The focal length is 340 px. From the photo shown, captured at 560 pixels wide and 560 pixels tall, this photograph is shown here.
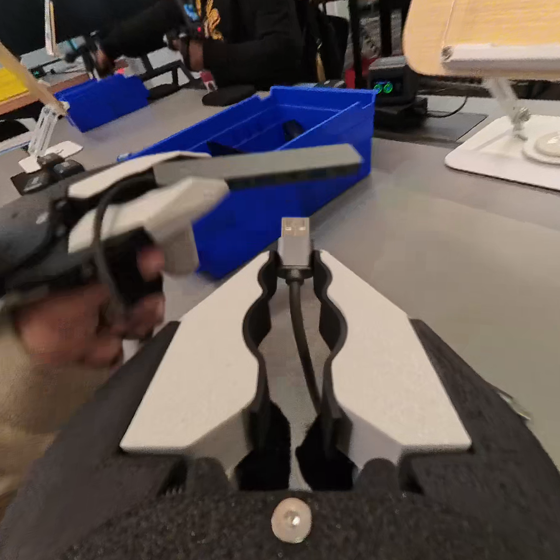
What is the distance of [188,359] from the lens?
8.3cm

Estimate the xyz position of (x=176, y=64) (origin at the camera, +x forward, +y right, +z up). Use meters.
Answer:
(3.532, -1.022, 2.175)

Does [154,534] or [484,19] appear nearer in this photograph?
[154,534]

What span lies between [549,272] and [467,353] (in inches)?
4.34

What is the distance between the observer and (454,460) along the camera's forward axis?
5.8cm

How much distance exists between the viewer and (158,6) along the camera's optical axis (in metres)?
1.206

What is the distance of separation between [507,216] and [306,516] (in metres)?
0.379

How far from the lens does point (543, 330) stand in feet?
0.771

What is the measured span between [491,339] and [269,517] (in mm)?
251

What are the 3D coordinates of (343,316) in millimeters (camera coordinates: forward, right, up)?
(95, 18, -11)

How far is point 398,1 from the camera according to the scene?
2.320 m

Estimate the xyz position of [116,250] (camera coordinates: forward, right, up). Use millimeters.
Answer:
(184, -85, 15)

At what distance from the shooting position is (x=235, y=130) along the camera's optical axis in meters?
0.529

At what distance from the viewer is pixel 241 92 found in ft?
3.341

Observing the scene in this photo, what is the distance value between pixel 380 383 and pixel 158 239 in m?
0.157

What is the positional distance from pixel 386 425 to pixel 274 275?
7.6 cm

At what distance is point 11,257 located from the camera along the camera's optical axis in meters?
0.184

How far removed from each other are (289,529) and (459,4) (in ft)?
1.504

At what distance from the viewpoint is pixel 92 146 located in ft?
3.508
